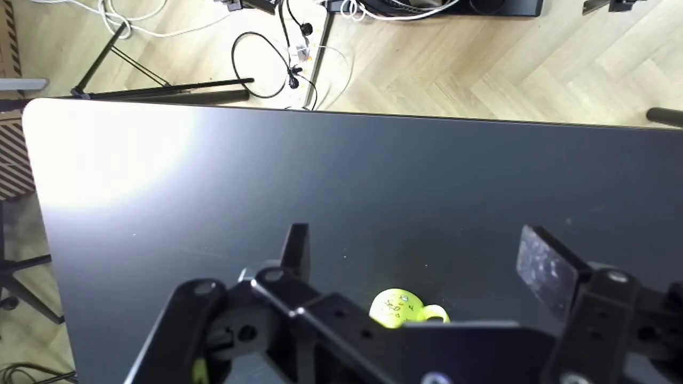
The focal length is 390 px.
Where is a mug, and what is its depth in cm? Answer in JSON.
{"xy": [397, 307], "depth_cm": 54.0}
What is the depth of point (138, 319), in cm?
73.9
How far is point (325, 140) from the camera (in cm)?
54.8
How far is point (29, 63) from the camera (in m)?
1.71
